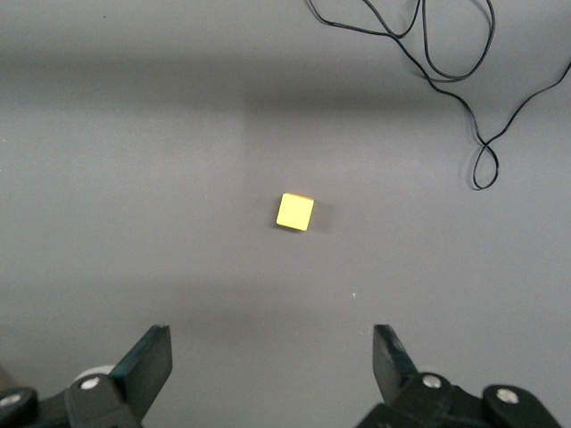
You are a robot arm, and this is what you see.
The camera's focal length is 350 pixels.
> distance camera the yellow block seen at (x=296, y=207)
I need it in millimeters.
Roughly 572 mm.
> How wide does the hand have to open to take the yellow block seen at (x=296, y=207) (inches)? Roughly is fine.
Roughly 2 in.
